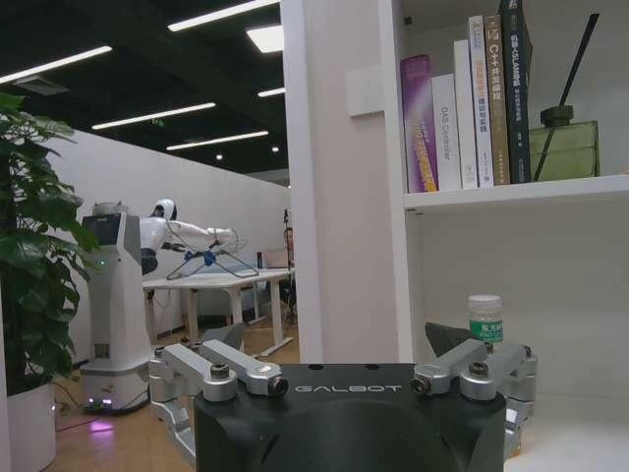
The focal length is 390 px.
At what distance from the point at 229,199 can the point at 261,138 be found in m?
2.004

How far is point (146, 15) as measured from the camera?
4.401 m

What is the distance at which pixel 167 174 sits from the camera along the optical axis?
4508 millimetres

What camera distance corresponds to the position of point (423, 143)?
1.814 feet

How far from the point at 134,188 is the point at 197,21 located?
199.9 cm

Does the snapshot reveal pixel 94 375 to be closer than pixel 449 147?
No

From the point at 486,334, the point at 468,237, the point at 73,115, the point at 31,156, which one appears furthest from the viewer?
the point at 73,115

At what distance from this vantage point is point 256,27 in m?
4.668

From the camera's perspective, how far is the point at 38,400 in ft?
5.937

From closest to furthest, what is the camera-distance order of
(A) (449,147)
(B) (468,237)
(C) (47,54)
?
(A) (449,147), (B) (468,237), (C) (47,54)

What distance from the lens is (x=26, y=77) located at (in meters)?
5.674

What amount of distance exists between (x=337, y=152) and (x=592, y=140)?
1.395ft

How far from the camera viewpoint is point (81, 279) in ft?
10.461

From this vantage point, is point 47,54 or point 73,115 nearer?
point 47,54

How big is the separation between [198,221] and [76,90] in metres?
3.403

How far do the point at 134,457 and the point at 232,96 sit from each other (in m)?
5.576

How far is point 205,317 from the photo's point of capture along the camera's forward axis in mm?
4533

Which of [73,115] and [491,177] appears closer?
[491,177]

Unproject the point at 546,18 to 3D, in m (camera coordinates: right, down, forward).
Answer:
(0.397, -0.377, 0.653)

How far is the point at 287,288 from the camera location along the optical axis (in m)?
4.840

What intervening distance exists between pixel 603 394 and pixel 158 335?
161.26 inches

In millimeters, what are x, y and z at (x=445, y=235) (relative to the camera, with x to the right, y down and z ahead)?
(244, -11, 713)

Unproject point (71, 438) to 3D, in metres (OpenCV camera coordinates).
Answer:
(-1.314, 1.072, 2.120)
